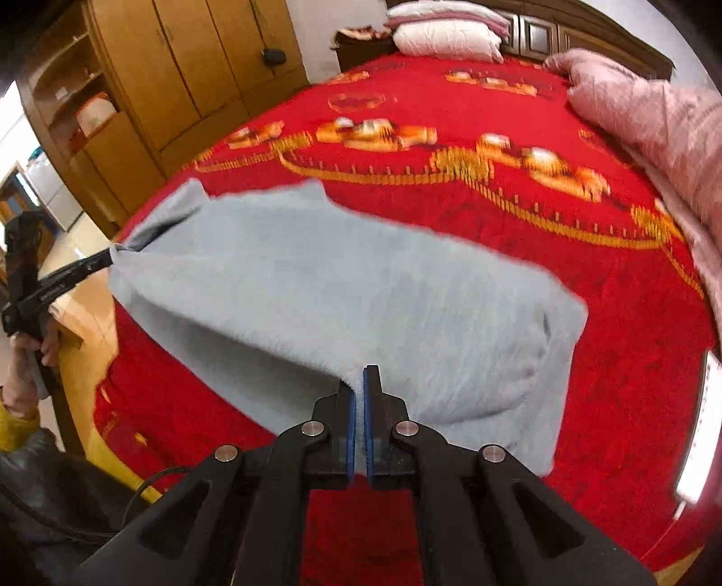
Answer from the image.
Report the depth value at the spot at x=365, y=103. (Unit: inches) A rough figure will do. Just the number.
20

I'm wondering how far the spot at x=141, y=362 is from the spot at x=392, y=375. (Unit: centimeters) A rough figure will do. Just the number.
29

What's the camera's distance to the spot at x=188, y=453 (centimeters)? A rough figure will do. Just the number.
17

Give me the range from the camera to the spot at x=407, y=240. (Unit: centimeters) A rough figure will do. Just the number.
21

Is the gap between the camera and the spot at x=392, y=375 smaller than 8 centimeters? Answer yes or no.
No.

